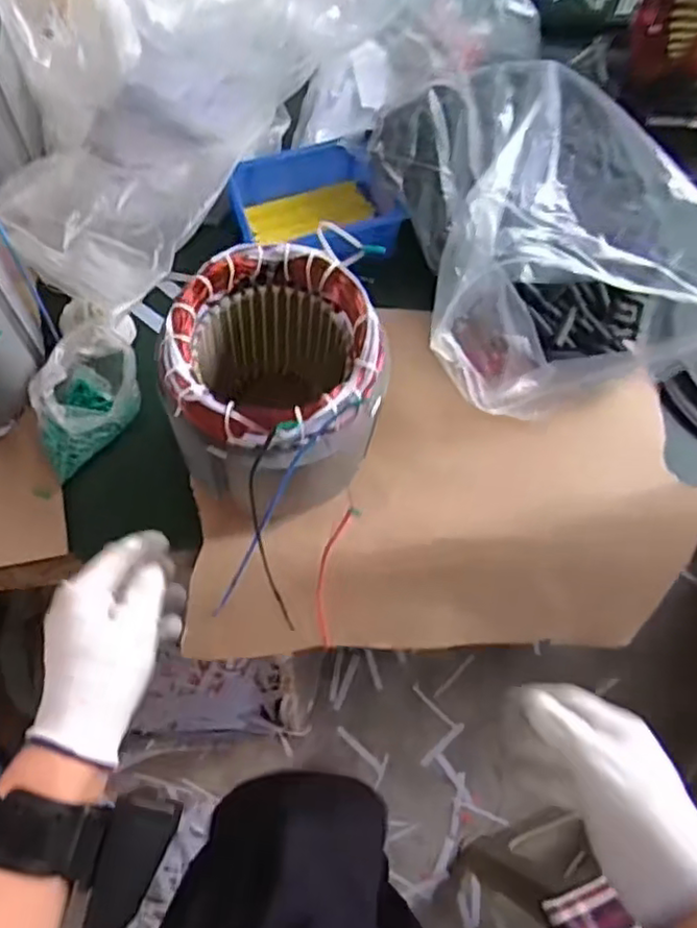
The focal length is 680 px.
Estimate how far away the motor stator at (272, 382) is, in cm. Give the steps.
Opposite edges: (277, 243), (275, 519)
Real size ≈ 20.2 cm
Size in the image = √((277 - 275)² + (519 - 243)²) = 276 px
Distance = focal length × real size / size in the image = 680 × 20.2 / 276 = 49.8 cm
